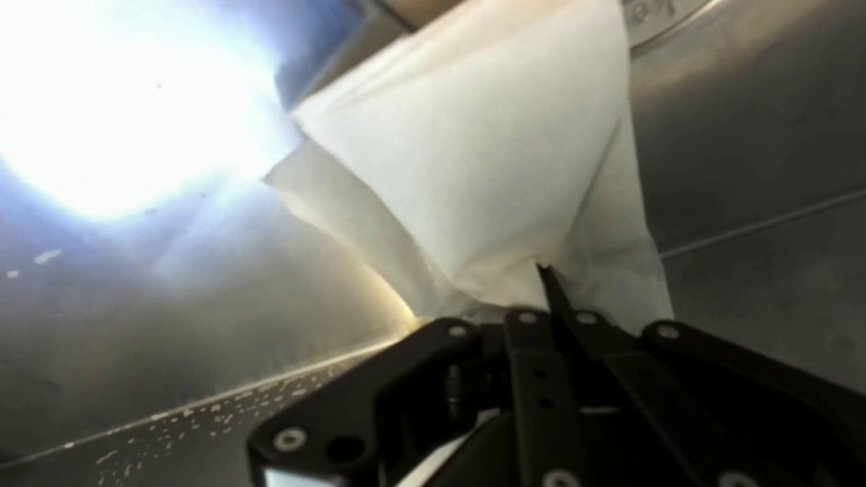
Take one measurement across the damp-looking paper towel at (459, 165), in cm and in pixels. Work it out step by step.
Actual size ≈ 9.6 cm
Endpoints: (279, 165), (636, 165)
Apparent size = 636 − 279 = 357 px
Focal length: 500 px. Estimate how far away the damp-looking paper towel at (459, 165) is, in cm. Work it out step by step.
Depth = focal length × actual size / apparent size = 500 × 9.6 / 357 = 13.4 cm
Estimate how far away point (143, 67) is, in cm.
10.6
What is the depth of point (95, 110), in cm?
11.0
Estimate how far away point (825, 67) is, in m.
0.135
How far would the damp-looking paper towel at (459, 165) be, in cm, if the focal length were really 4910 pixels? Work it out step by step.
Depth = focal length × actual size / apparent size = 4910 × 9.6 / 357 = 132.0 cm
